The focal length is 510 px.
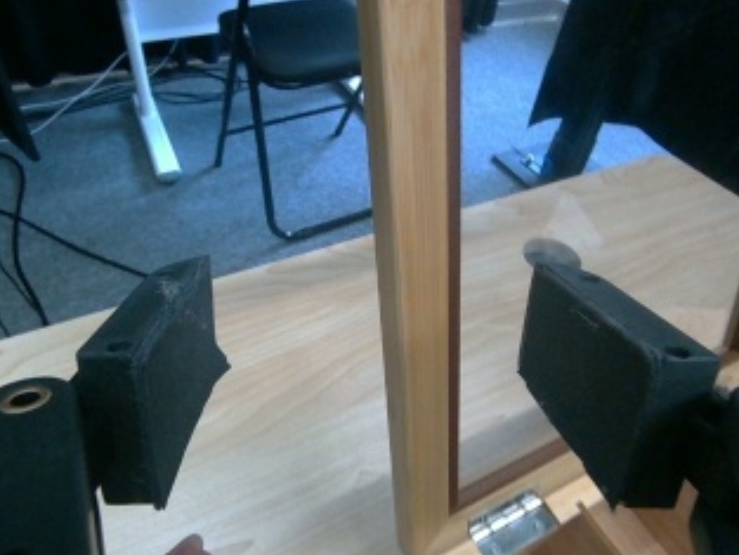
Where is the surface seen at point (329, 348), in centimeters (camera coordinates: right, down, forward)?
(-3.0, 5.1, 36.7)

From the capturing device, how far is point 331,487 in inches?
11.75

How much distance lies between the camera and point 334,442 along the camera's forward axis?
1.045 ft

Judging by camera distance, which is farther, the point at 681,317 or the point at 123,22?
the point at 123,22

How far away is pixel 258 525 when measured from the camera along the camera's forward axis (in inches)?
10.98

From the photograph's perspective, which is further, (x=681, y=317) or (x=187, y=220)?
(x=187, y=220)

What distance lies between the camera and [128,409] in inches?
2.66

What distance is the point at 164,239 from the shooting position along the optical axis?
1.27 m

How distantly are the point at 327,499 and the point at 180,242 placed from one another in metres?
1.10

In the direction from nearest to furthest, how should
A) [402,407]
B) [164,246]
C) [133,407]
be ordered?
1. [133,407]
2. [402,407]
3. [164,246]

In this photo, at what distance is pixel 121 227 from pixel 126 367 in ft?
4.48

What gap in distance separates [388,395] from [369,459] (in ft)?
0.51

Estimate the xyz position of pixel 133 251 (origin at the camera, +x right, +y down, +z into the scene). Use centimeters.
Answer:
(-58.9, -6.5, 122.8)

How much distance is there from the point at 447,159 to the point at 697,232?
6.71 inches

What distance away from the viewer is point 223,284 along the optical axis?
39.8cm

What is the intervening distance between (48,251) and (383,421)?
1.19 m

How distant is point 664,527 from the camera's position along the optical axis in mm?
290

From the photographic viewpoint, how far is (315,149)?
5.187 ft

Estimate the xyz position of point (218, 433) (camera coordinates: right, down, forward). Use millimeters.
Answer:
(-95, 98, 313)

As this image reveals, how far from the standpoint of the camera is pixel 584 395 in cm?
8.7

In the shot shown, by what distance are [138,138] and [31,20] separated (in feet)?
1.82

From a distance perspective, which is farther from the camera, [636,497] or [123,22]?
[123,22]

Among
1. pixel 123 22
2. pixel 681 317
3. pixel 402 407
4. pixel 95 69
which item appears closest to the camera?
pixel 402 407
